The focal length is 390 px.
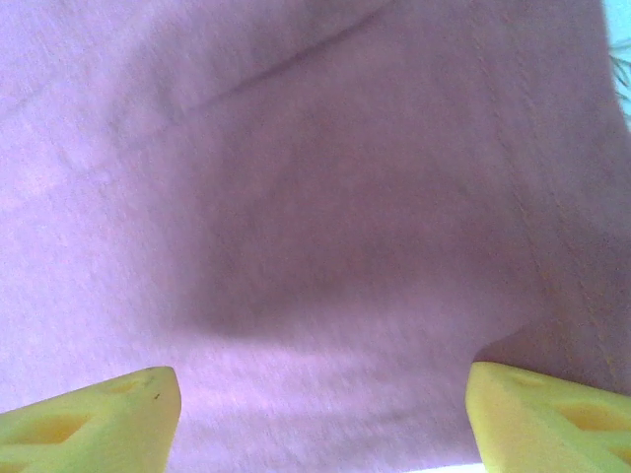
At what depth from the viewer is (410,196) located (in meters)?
0.093

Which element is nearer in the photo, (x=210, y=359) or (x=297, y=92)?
(x=297, y=92)

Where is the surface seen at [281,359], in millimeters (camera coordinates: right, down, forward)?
(-11, 35, 109)

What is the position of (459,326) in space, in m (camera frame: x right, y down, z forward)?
(0.035, 0.023, 0.096)

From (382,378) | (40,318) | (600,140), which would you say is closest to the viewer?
(600,140)

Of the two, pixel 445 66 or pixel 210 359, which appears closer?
pixel 445 66

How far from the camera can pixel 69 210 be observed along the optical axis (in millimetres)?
117

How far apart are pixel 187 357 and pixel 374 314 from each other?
0.194 ft

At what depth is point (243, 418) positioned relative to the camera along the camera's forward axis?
4.58 inches

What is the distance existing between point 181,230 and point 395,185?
6.1 centimetres

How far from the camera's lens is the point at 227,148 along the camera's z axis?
0.101 metres

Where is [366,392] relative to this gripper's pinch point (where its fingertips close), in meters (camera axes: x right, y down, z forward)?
(0.012, 0.007, 0.012)

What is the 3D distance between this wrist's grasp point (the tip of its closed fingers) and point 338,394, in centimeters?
1.7

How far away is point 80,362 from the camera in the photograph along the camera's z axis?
0.418ft

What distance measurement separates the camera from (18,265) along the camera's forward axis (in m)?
0.126

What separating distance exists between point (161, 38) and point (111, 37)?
0.015 m

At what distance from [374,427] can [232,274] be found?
0.058 metres

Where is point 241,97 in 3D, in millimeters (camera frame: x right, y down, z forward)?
(-20, -36, 98)

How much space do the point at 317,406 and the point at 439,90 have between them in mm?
89

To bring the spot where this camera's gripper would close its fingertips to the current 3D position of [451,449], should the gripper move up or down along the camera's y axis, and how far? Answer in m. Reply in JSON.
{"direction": "down", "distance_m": 0.022}

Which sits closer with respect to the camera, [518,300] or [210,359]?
[518,300]

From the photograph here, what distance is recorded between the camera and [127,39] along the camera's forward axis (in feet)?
0.336

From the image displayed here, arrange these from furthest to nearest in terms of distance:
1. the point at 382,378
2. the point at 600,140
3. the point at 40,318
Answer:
1. the point at 40,318
2. the point at 382,378
3. the point at 600,140

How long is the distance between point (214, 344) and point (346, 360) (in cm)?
4.0

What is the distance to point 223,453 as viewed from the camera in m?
0.121

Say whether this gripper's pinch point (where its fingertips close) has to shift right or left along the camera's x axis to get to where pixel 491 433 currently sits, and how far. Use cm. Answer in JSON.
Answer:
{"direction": "right", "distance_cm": 3.6}

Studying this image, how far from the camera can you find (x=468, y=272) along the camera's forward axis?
0.093 metres
